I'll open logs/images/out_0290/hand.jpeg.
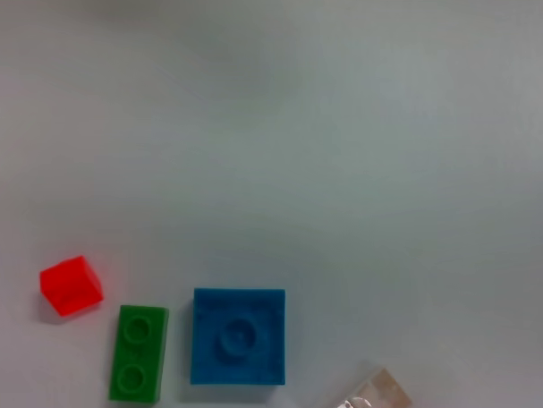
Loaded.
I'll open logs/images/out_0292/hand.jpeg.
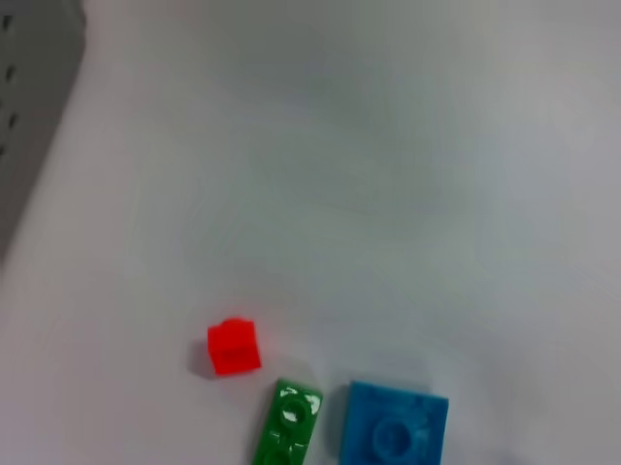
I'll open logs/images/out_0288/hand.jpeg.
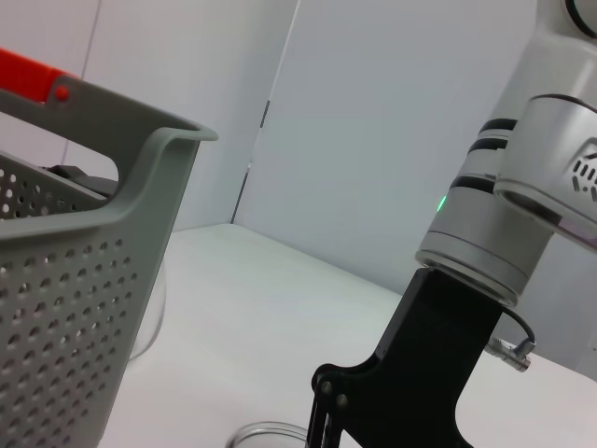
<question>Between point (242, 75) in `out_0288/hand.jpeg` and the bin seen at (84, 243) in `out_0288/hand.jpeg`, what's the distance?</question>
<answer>about 0.597 metres</answer>
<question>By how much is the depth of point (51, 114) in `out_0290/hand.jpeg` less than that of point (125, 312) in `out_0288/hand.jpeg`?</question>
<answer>0.064 metres</answer>
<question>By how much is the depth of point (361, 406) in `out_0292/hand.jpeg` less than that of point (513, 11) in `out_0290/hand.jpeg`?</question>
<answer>0.034 metres</answer>
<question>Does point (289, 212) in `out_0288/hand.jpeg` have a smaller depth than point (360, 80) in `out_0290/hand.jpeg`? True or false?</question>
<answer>false</answer>
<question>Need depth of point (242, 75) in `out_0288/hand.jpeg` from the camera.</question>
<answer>about 0.777 metres</answer>
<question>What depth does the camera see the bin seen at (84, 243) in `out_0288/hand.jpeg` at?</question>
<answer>about 0.220 metres</answer>
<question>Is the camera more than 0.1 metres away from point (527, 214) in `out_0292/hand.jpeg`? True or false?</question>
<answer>true</answer>
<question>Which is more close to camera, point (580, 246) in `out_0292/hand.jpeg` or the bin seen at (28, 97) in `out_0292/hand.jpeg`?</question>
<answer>the bin seen at (28, 97) in `out_0292/hand.jpeg`</answer>
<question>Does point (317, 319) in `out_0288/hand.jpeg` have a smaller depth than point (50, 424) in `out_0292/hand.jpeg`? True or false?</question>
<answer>false</answer>
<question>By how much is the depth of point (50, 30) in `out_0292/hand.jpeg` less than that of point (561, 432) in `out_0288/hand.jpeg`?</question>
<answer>0.358 metres</answer>
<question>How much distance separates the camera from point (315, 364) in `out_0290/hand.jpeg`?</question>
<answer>about 0.194 metres</answer>
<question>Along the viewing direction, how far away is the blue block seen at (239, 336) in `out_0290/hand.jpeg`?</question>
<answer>about 0.187 metres</answer>
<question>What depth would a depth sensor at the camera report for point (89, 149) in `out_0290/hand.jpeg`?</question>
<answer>about 0.208 metres</answer>
